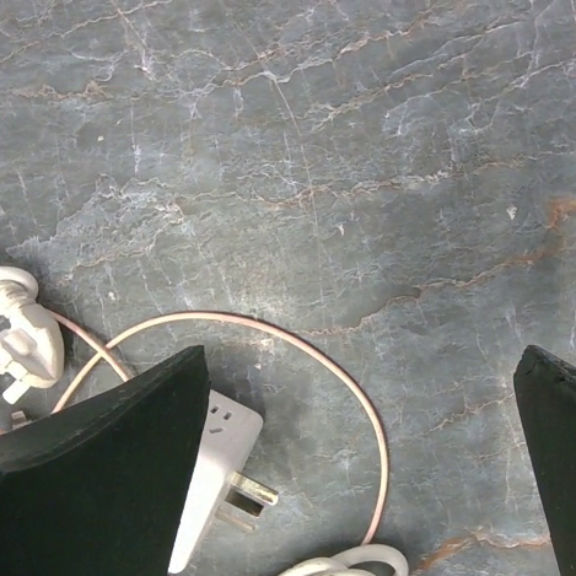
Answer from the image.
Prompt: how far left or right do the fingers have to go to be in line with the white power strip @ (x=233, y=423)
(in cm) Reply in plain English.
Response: To be in line with the white power strip @ (x=233, y=423), the fingertips should slide 5.6 centimeters left.

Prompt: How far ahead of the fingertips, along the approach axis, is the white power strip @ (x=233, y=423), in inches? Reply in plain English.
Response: The gripper's remaining advance to be level with the white power strip @ (x=233, y=423) is 0.8 inches.

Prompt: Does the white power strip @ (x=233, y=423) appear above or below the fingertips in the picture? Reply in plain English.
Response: The white power strip @ (x=233, y=423) appears below the fingertips in the picture.

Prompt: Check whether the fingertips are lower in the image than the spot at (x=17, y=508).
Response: No.

